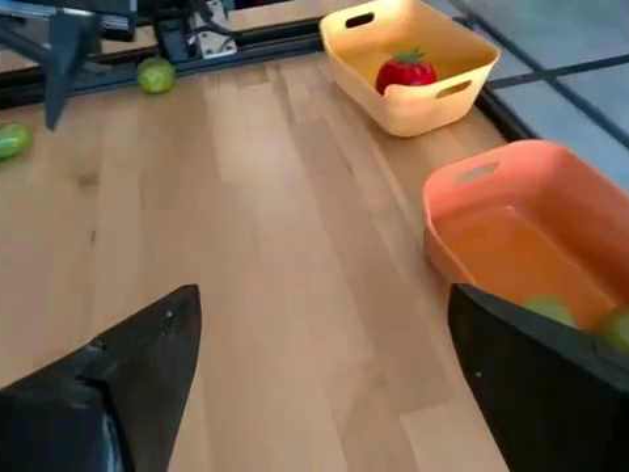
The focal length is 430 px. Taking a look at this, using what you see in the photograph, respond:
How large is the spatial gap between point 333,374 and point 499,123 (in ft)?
1.203

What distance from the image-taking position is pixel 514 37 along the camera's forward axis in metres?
2.517

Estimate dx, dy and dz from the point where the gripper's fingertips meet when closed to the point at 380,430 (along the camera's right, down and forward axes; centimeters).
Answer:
(4.5, 12.2, 20.1)

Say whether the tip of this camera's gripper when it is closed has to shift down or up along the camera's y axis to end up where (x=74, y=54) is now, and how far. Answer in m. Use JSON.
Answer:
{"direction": "up", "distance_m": 0.142}

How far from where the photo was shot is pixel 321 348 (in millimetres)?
351

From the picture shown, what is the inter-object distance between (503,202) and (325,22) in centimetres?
33.2

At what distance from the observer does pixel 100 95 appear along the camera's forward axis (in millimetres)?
602

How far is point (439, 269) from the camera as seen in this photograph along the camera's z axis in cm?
38.1

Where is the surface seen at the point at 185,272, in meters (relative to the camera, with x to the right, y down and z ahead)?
(-0.124, 0.034, 0.400)

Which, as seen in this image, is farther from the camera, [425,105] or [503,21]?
[503,21]

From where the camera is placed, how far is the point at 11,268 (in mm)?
405

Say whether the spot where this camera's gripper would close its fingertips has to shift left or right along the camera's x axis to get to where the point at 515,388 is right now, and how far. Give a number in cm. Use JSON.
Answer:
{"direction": "right", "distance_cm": 3.6}

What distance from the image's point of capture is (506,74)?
2284mm

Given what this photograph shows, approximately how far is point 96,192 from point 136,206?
0.200 feet

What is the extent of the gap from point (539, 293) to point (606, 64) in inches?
99.02

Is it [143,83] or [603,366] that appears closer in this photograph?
[603,366]

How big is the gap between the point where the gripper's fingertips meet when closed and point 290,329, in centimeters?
26.0

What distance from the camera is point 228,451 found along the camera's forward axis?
300 mm

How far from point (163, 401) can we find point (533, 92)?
2473 mm

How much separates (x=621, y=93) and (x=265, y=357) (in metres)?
2.475

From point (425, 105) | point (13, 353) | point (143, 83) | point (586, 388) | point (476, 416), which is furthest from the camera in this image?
point (143, 83)

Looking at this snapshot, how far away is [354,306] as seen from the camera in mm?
376

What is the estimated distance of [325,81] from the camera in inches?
23.85

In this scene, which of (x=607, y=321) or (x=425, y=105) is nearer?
(x=607, y=321)

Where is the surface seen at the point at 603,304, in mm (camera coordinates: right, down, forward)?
(239, 57, 368)

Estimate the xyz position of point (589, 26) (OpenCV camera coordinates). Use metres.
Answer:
(1.593, -1.218, 2.577)

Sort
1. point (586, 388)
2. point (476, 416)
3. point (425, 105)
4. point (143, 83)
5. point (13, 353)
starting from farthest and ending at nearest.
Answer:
point (143, 83), point (425, 105), point (13, 353), point (476, 416), point (586, 388)
